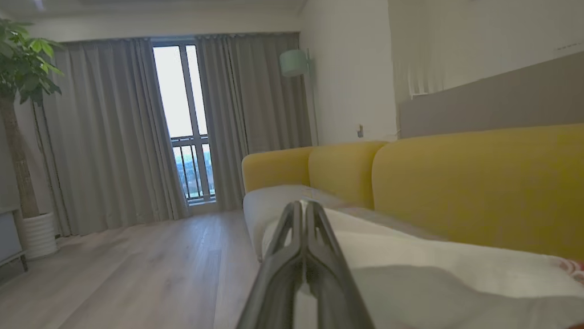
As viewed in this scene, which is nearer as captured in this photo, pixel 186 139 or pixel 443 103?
pixel 443 103

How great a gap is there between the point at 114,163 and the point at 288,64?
216.3cm

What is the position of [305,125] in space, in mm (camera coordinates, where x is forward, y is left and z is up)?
(3552, -172, 478)

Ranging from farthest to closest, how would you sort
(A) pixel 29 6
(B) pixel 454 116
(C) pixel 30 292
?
(A) pixel 29 6
(C) pixel 30 292
(B) pixel 454 116

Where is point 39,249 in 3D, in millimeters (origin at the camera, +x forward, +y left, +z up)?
(2274, 2118, -712)

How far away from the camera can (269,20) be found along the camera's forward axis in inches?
132.02

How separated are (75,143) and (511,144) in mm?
3692

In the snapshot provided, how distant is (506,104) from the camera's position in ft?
3.38

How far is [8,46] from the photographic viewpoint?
211.3 centimetres

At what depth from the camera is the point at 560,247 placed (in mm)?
579

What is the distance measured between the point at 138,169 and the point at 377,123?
2.64 metres

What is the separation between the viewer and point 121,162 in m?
3.13

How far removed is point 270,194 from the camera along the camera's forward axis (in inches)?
81.90

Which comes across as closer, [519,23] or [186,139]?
[519,23]

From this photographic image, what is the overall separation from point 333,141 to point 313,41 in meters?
1.11

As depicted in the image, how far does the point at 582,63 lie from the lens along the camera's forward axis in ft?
2.54

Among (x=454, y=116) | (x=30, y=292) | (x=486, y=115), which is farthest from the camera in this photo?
(x=30, y=292)

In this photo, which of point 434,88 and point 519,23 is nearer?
point 519,23

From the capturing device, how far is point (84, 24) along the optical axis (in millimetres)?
2980

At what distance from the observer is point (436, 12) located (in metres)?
1.66

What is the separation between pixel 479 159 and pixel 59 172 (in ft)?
12.17

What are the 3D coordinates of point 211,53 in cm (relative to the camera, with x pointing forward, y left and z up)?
(332.7, 91.4, 126.0)

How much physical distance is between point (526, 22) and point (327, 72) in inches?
68.54
